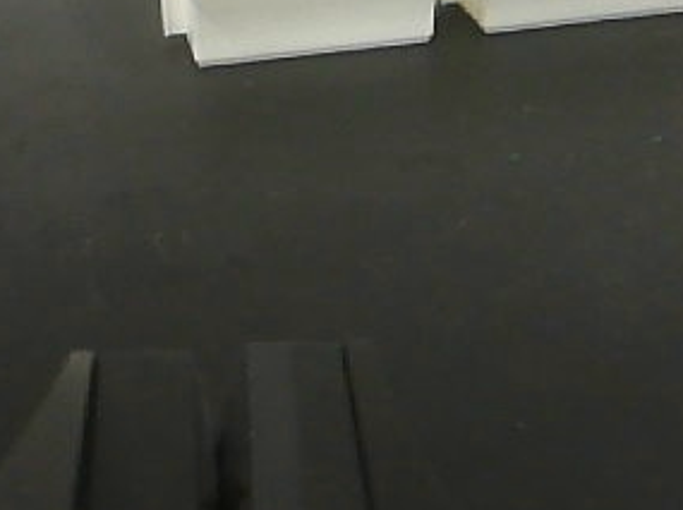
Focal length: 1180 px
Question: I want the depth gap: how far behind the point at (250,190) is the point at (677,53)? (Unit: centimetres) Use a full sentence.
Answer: The point at (677,53) is more remote from the camera than the point at (250,190) by 11.1cm.

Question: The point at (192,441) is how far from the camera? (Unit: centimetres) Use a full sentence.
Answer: The z-distance from the camera to the point at (192,441) is 10.0cm.

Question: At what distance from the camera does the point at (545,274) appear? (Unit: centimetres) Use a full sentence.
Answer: By my estimate, the point at (545,274) is 46.2cm from the camera.

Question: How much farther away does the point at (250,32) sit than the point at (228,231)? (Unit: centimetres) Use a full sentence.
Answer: Taking the point at (228,231) as the reference, the point at (250,32) is farther away by 12.9cm.

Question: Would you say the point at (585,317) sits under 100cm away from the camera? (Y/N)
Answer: Y

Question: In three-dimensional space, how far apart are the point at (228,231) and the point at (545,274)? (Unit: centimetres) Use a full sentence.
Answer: As the crow flies, the point at (228,231) to the point at (545,274) is 12.7cm.

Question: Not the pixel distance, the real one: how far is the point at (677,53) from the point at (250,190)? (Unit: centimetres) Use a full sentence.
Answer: The 3D distance between the point at (677,53) and the point at (250,190) comes to 25.0cm.

